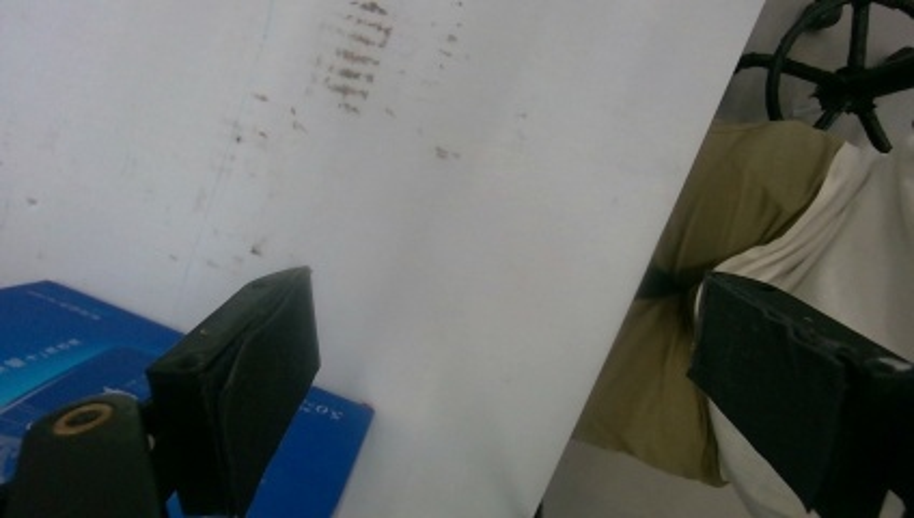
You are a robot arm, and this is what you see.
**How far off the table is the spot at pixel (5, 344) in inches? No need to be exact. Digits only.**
3

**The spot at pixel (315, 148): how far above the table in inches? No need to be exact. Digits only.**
0

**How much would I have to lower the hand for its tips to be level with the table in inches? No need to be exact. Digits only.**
8

